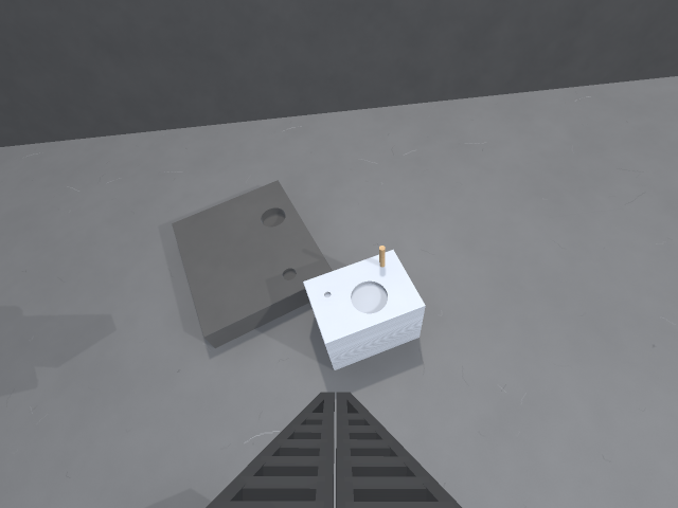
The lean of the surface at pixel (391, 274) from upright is 90°.
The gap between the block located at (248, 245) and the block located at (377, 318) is 1.4 cm.
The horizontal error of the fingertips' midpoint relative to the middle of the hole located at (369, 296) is 10.6 cm.
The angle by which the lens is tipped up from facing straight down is 36°.
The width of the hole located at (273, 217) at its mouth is 2.7 cm.
